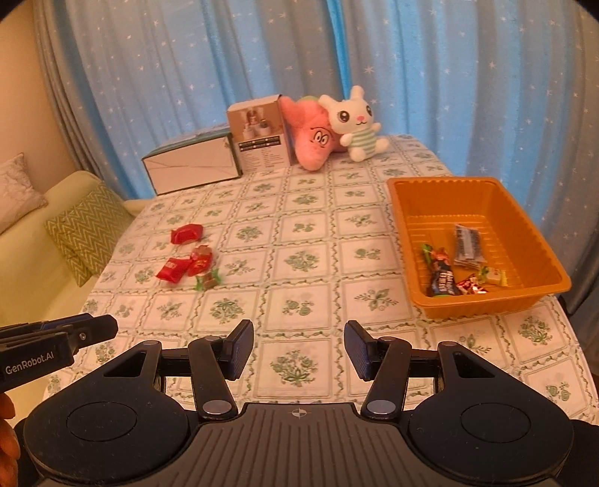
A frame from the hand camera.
Question: As seen in the photo, which lies farther from the camera: the surface at (515, 372) or the surface at (514, 232)?
a: the surface at (515, 372)
b: the surface at (514, 232)
Answer: b: the surface at (514, 232)

Question: I want to know how far the surface at (229, 191) is from the camera.
a: 45.0 centimetres
b: 66.4 centimetres
c: 30.5 centimetres
d: 20.6 centimetres
Answer: b: 66.4 centimetres

Question: I'm trying to figure out how much farther back the surface at (95, 275) is than the surface at (189, 224). Any idea?
a: 56.4 centimetres
b: 30.0 centimetres
Answer: a: 56.4 centimetres

